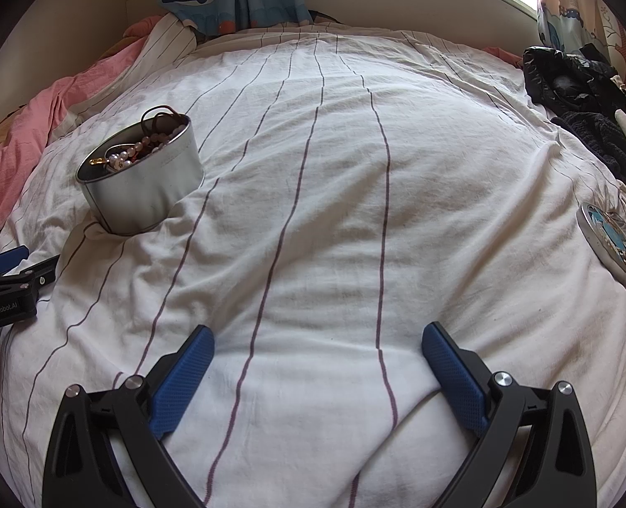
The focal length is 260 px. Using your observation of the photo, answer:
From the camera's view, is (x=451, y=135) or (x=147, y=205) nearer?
(x=147, y=205)

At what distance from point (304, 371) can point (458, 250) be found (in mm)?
101

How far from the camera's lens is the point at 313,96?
24.8 centimetres

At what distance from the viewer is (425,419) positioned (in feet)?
0.23

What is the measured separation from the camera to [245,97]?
27.3cm

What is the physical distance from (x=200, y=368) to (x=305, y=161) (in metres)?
0.14

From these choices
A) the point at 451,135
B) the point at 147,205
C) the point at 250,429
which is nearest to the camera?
the point at 250,429

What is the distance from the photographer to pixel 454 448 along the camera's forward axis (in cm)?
5.6

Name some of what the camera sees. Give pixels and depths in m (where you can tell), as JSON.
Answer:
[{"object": "round lid", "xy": [610, 239]}, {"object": "striped white duvet", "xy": [338, 212], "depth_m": 0.139}]

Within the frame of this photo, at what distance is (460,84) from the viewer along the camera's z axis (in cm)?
39.4

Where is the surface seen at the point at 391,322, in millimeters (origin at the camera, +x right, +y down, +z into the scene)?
(35, 30, 106)

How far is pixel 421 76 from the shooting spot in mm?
403

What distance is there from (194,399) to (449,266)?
13.3 cm

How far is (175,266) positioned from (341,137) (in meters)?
0.14

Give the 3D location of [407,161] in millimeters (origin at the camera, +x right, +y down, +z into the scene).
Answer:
(62, -62, 153)

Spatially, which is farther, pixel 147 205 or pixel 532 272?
pixel 147 205

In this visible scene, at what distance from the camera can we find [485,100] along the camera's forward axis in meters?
0.36

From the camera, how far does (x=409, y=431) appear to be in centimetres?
6.6
